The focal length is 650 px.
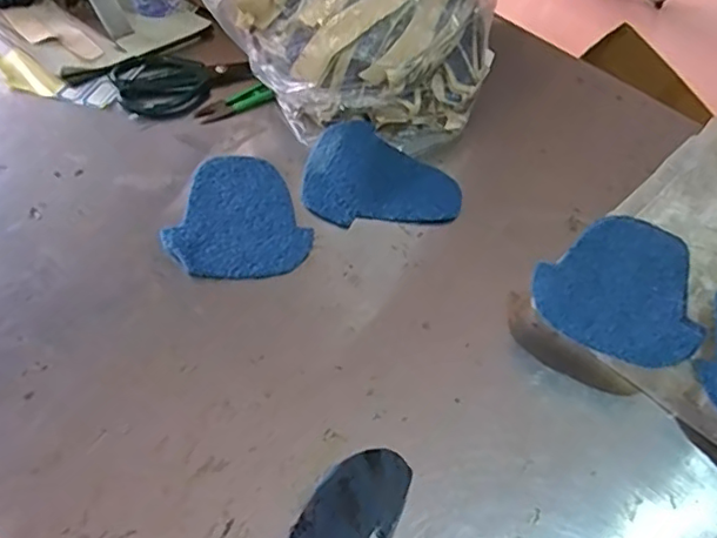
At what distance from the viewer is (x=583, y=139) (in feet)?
2.427

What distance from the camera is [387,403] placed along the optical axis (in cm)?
49.2

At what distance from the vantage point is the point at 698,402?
1.613 feet

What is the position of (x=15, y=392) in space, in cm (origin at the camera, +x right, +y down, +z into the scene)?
(-24.8, 9.0, 47.4)

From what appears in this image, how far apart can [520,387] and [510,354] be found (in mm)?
30

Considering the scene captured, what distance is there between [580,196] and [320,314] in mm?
316

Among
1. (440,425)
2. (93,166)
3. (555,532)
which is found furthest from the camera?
(93,166)

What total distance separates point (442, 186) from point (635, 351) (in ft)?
0.841

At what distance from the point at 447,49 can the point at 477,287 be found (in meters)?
0.270

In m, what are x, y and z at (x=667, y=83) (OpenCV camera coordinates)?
(0.968, -0.581, 2.053)

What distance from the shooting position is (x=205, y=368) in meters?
0.505

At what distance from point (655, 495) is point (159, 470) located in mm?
345

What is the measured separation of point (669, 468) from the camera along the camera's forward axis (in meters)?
0.475

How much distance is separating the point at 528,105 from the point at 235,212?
382 millimetres

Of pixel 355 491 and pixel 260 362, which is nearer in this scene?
pixel 355 491

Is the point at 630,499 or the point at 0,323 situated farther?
the point at 0,323

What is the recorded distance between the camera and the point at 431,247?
61.2cm

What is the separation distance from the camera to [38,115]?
710mm

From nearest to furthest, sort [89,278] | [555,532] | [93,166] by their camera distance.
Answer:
1. [555,532]
2. [89,278]
3. [93,166]

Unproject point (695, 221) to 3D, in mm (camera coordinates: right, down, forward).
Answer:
(326, -46, 634)

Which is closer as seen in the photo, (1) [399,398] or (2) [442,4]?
(1) [399,398]

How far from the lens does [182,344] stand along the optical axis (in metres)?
0.515

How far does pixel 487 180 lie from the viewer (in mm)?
691
